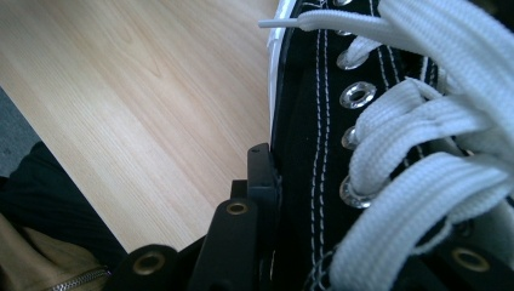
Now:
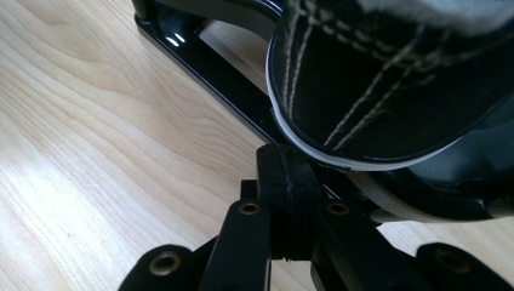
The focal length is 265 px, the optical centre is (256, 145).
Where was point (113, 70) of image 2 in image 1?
out of view
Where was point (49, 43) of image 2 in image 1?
out of view
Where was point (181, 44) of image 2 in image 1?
out of view
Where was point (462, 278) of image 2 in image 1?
on the gripper
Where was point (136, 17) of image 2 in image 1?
out of view
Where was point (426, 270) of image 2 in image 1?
on the gripper
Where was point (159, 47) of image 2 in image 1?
out of view
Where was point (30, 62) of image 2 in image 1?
out of view
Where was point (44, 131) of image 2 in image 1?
[191, 17]
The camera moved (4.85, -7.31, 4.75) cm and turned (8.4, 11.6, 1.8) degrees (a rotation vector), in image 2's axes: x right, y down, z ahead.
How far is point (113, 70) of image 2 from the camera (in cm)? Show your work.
Match in image 1: out of view, so can't triangulate
Estimated depth ~ 22.4 cm
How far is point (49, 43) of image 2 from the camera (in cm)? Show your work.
Match in image 1: out of view, so can't triangulate
Estimated depth ~ 22.5 cm
